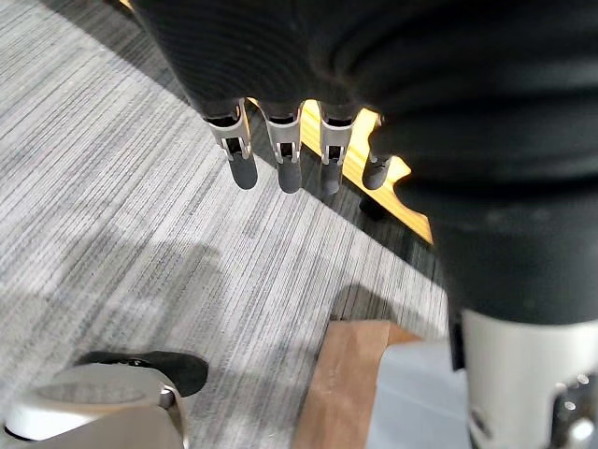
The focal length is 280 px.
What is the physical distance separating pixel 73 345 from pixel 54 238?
16.7 cm

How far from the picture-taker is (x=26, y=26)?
47.6 centimetres

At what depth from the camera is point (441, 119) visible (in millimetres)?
49

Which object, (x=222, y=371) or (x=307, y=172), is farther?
(x=307, y=172)

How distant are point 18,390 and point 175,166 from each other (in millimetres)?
404

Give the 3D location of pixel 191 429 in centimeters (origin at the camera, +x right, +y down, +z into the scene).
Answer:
(-18.6, 31.1, 45.4)

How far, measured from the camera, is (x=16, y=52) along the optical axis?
0.46 m

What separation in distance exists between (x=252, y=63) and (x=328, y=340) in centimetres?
58.7

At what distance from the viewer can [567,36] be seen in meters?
0.04

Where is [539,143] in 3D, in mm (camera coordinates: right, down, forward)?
(34, -14, 42)

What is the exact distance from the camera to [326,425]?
18.81 inches

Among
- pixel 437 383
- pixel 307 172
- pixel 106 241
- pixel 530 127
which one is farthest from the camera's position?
pixel 307 172

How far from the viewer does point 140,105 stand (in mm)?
536

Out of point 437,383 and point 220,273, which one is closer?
point 437,383

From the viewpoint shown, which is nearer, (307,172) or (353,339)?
(353,339)

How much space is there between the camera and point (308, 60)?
67 mm

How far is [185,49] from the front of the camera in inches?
2.61

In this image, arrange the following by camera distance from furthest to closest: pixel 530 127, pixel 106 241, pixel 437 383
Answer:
pixel 106 241 → pixel 437 383 → pixel 530 127

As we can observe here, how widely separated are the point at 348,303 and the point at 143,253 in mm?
440

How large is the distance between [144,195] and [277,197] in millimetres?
258

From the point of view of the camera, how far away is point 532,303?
50mm

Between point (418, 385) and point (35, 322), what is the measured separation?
1.798 ft

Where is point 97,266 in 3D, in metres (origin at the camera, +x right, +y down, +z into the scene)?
(-0.337, 0.049, 0.454)
